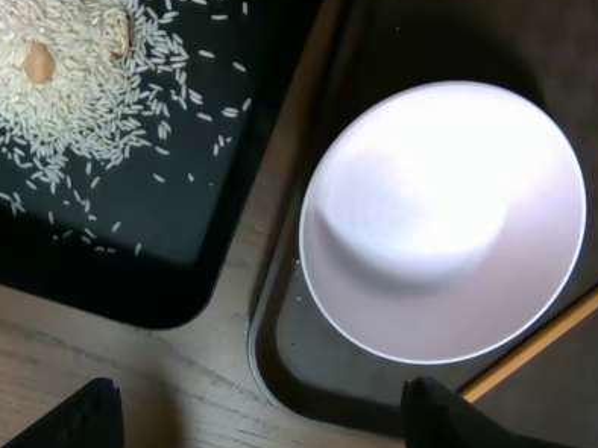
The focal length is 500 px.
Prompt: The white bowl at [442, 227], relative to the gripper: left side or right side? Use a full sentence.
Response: From the hand's current position, the white bowl at [442, 227] is to the right.

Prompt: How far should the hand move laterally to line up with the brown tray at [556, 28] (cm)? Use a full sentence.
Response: I need to move sideways to line up with the brown tray at [556, 28], and the move is 13.8 centimeters right.

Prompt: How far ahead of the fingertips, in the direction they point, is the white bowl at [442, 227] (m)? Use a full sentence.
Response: Depth-wise, along the approach, the white bowl at [442, 227] lies in front of the fingers by 0.149 meters.

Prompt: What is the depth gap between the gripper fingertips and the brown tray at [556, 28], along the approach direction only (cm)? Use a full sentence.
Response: Counting only the direction the gripper points, the brown tray at [556, 28] is ahead of the jaw tips by 17.4 centimeters.

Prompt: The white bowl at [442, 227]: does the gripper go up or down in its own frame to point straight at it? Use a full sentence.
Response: In the gripper frame, the vertical direction toward the white bowl at [442, 227] is down.

